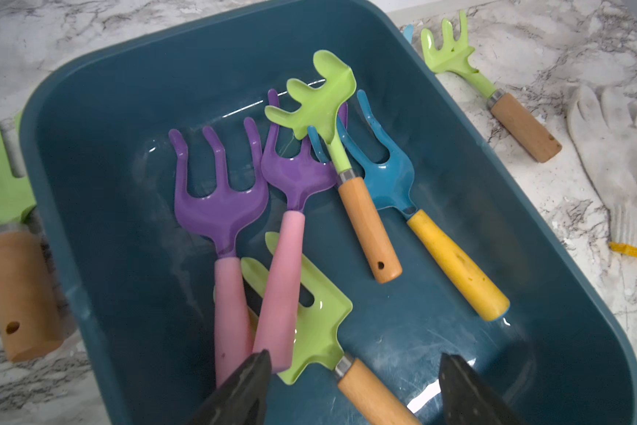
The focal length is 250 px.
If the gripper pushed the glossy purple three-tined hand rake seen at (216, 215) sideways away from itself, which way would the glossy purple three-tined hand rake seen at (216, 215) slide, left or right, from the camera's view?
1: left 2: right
1

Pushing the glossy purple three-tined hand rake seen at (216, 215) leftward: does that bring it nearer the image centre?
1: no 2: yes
1

